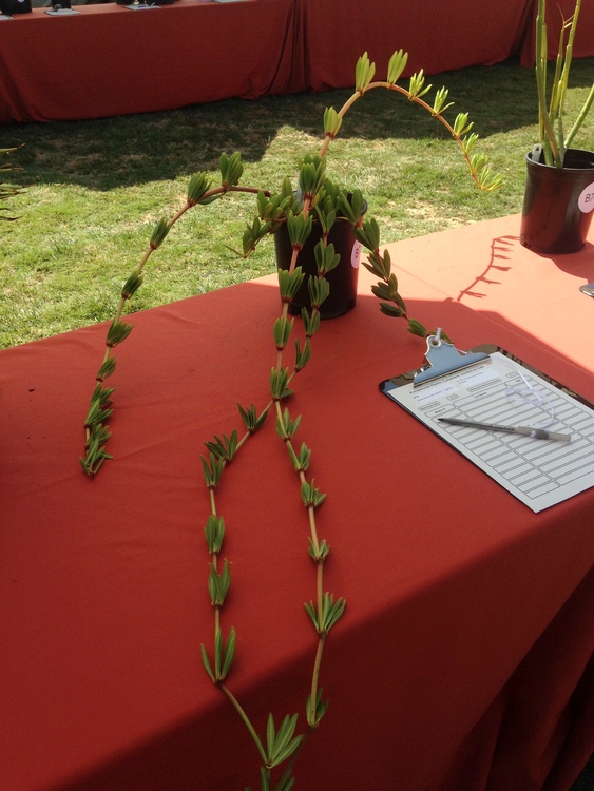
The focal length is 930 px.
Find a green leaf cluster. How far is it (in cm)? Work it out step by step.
Pixel: (219, 656)
Edges: (212, 681), (231, 626)
Size in pixels = sqrt((231 - 212)^2 + (681 - 626)^2) = 58 px
Actual size ≈ 5.3 cm
Distance = focal length * actual size / size in pixels = 930 * 5.3 / 58 = 85.0 cm
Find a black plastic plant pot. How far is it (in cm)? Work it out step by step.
Pixel: (333, 277)
Edges: (313, 222), (341, 314)
Size in pixels = sqrt((341 - 313)^2 + (314 - 222)^2) = 96 px
Actual size ≈ 13.2 cm
Distance = focal length * actual size / size in pixels = 930 * 13.2 / 96 = 127.9 cm
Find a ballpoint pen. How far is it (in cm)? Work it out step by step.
Pixel: (511, 429)
Edges: (439, 419), (570, 438)
Size in pixels = sqrt((570 - 439)^2 + (438 - 419)^2) = 132 px
Actual size ≈ 15.2 cm
Distance = focal length * actual size / size in pixels = 930 * 15.2 / 132 = 107.1 cm
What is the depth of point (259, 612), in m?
0.906
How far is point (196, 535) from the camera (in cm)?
98.0
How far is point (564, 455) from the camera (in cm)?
105.1
